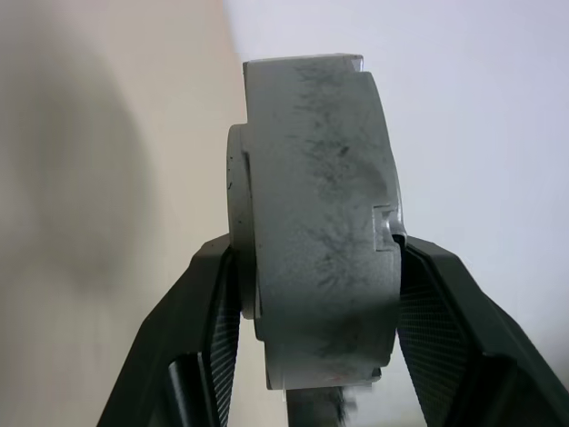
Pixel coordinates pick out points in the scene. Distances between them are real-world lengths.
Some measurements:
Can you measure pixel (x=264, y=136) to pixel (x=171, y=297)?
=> 4.0 centimetres
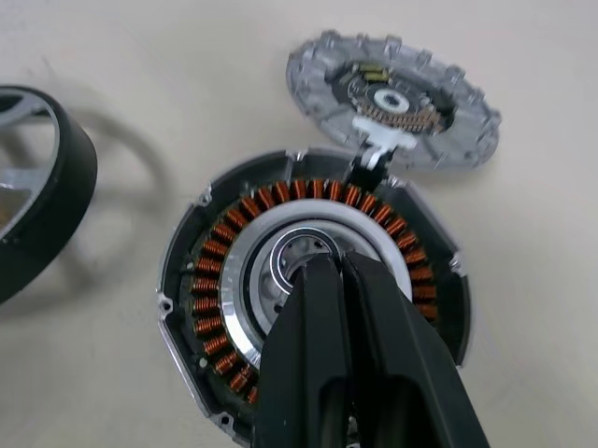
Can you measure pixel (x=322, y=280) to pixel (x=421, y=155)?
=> 7.4 centimetres
